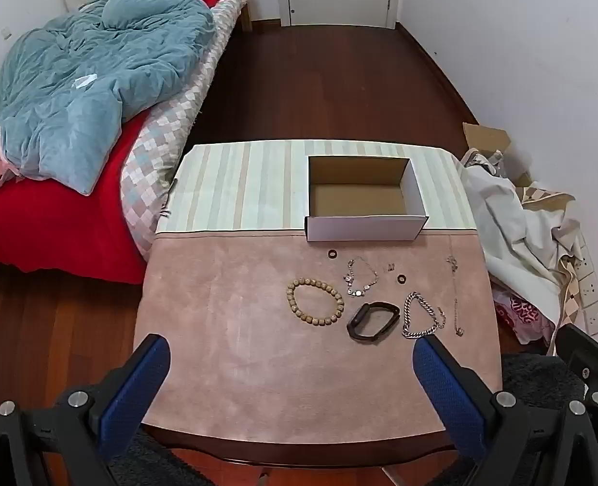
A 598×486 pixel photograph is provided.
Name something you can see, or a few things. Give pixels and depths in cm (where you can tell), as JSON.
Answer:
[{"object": "thick silver chain", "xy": [422, 323]}, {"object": "pink cloth", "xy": [240, 332], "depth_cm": 40.2}, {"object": "long thin chain", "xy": [455, 296]}, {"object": "thin charm bracelet", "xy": [360, 278]}, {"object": "black band", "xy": [373, 321]}, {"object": "wooden bead bracelet", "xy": [314, 302]}]

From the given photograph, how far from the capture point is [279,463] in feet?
1.021

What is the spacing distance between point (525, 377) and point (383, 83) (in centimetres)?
158.6

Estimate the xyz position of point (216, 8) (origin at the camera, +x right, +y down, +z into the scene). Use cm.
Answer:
(-39.5, -116.8, 108.6)

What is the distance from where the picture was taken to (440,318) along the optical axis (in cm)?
40.1

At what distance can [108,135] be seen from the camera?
18.98 inches

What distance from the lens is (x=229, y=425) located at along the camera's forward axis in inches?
13.21

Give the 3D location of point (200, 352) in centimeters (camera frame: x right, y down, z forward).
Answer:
(-14.0, 15.6, 38.6)

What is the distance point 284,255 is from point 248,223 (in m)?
0.086

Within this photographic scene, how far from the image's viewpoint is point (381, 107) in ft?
4.399

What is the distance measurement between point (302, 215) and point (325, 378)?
10.34 inches

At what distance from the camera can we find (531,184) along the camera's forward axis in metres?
0.827

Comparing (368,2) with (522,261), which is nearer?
(522,261)

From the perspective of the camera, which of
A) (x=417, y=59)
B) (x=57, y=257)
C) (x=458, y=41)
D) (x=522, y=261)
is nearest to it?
(x=57, y=257)

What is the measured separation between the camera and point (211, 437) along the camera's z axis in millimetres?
326

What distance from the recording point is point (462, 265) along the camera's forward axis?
442 millimetres

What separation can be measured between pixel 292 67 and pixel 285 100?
38.2 cm

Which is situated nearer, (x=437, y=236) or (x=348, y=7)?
(x=437, y=236)
